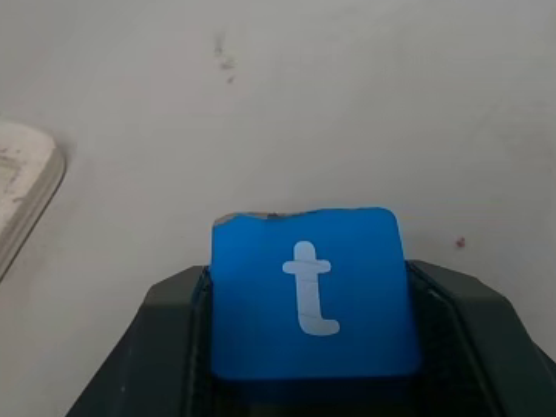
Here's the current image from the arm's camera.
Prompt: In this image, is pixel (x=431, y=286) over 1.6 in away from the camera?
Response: Yes.

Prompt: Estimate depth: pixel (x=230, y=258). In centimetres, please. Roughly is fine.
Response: It's 10 cm away.

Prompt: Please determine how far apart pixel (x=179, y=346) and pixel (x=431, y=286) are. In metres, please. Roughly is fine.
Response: Somewhere around 0.04 m.

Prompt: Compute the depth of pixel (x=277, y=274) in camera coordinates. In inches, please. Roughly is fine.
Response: Maybe 4 in.

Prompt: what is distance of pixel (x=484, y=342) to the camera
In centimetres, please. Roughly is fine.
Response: It's 7 cm away.

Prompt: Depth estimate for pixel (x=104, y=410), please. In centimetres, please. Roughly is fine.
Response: Roughly 6 cm.

